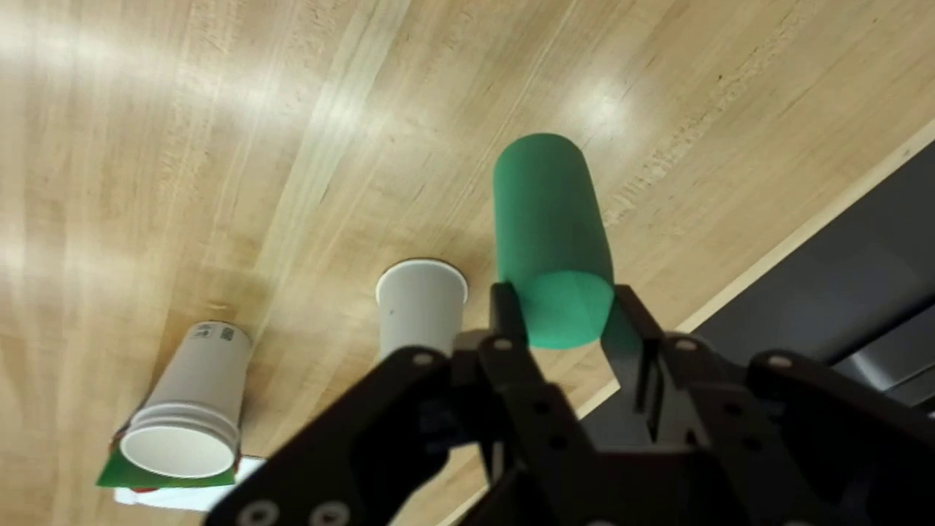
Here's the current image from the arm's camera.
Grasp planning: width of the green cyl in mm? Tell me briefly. 35 mm, roughly.
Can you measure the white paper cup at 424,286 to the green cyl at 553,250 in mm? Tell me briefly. About 270 mm apart.
